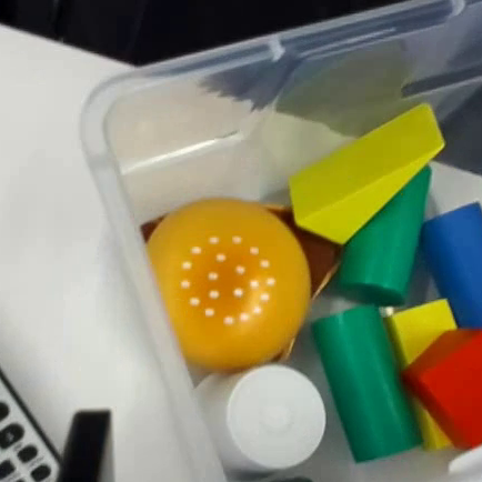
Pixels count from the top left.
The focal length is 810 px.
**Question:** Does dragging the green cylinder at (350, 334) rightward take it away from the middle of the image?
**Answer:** Yes

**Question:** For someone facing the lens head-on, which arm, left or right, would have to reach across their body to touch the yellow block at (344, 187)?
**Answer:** Right

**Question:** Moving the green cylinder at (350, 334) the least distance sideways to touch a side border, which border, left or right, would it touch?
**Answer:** Right

